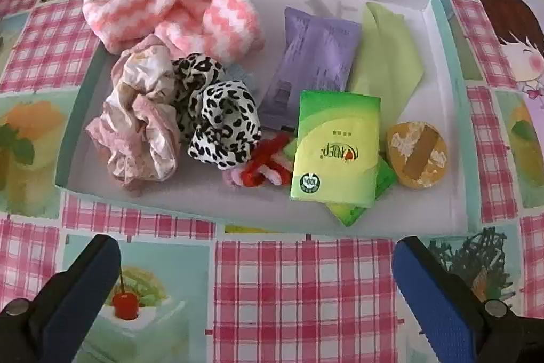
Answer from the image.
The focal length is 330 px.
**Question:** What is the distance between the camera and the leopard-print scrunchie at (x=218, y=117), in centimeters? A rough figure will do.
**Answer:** 18 cm

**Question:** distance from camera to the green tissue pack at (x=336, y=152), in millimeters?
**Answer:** 174 mm

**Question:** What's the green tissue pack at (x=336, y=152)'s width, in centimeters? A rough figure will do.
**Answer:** 5 cm

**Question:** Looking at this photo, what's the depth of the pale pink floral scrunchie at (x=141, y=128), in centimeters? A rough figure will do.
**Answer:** 19 cm

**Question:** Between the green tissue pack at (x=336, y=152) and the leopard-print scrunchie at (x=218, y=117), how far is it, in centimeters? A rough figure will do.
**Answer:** 7 cm

